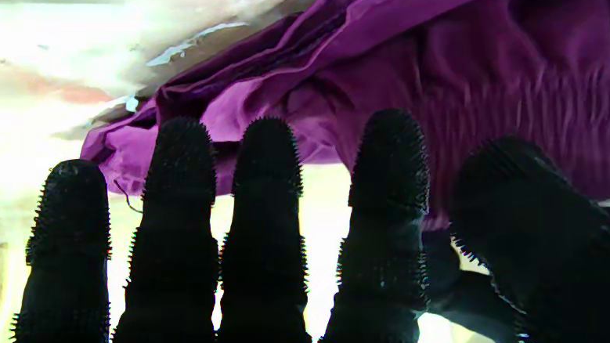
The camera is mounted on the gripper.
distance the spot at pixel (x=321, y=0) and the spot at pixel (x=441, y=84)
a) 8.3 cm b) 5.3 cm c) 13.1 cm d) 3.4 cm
b)
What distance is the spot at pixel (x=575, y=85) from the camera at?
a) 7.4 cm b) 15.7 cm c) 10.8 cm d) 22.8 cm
b)
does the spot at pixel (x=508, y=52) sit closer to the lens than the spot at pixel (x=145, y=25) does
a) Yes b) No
b)
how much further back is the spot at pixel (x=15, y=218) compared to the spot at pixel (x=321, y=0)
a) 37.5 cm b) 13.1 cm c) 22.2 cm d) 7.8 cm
c)
